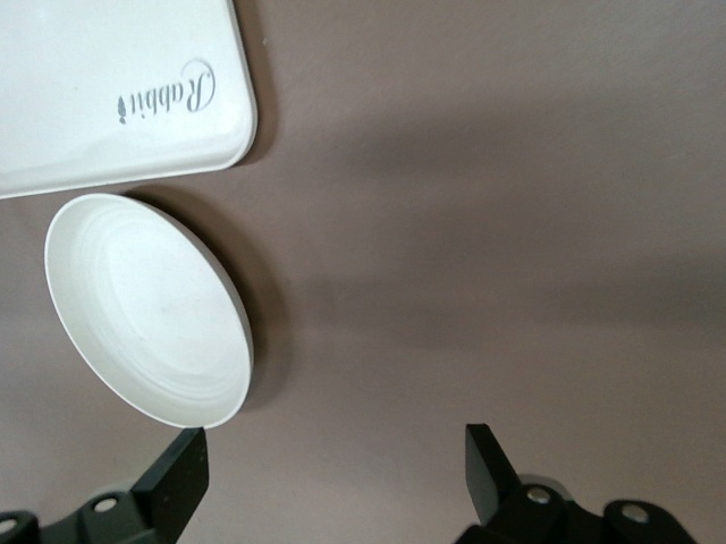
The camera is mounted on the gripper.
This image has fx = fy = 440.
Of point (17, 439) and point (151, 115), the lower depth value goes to point (151, 115).
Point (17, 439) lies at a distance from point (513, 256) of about 662 mm.
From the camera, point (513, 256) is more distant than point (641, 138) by 42 mm.
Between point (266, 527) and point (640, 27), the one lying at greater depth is point (266, 527).
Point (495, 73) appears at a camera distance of 200 mm.
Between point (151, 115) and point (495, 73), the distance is 214 mm.
